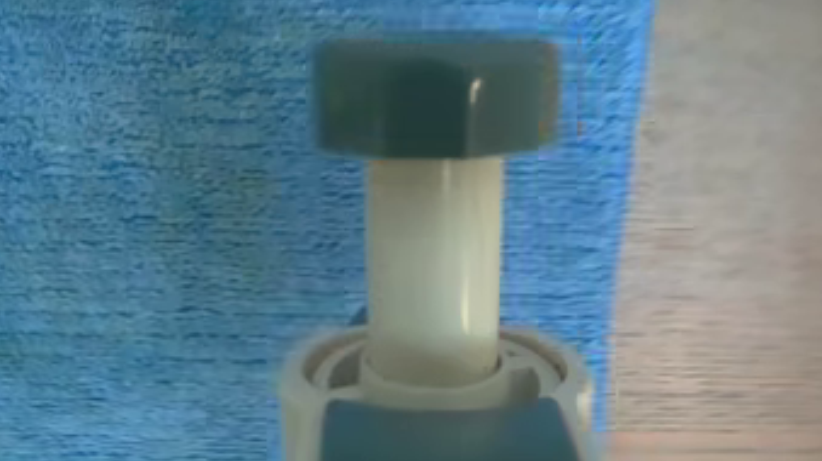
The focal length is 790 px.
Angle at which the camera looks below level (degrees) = 75°
